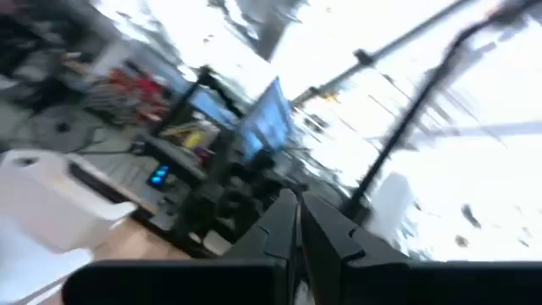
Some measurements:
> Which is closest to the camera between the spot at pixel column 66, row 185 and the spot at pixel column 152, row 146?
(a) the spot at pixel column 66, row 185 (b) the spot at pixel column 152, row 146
(a)
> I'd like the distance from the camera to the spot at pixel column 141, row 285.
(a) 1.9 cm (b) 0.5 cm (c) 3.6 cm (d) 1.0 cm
(c)
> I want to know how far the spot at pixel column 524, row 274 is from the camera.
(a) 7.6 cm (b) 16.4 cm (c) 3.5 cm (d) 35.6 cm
(c)
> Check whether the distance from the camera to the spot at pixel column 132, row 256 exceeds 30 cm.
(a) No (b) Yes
(b)
